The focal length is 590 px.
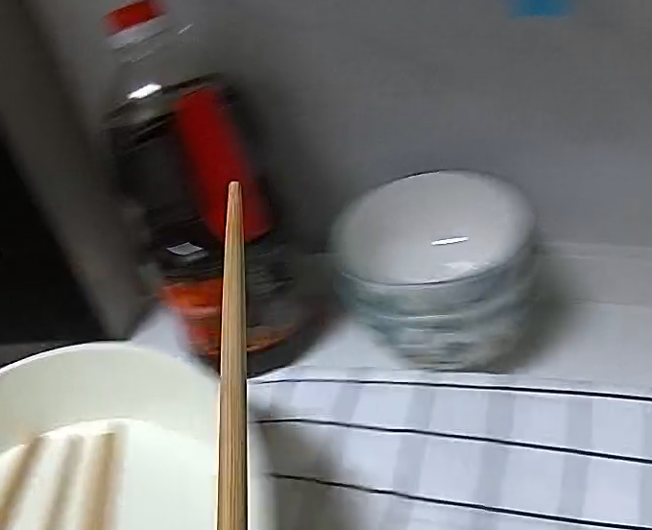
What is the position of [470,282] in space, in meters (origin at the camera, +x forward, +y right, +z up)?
(0.313, 0.077, -0.007)

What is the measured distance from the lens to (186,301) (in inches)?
14.94

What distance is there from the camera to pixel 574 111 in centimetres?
35.9

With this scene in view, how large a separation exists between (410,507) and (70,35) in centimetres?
40.8

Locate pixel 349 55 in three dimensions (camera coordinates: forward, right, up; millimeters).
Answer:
(379, 19, 141)

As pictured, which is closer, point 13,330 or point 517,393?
point 517,393

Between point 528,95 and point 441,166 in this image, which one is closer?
point 528,95

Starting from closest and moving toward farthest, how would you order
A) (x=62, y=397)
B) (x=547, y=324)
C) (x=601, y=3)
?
(x=601, y=3) < (x=62, y=397) < (x=547, y=324)

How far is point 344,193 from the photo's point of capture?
44.1 cm

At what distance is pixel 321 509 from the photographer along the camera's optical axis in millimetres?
304

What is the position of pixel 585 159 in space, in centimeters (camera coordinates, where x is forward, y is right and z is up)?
(37.4, 17.6, 8.0)

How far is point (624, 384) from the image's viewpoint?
315 millimetres

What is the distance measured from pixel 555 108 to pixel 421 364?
0.629ft

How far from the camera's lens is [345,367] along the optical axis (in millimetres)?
392

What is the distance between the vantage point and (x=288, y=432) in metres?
0.35

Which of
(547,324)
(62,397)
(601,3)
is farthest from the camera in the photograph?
(547,324)

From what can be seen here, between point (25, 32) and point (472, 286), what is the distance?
0.36 m

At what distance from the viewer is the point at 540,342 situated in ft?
1.29

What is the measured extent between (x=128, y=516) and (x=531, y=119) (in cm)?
35.3

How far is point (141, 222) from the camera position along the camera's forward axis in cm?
37.3

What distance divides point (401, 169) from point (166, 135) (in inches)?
6.59

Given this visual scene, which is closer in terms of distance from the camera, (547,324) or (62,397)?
(62,397)

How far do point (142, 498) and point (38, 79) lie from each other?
1.047 feet
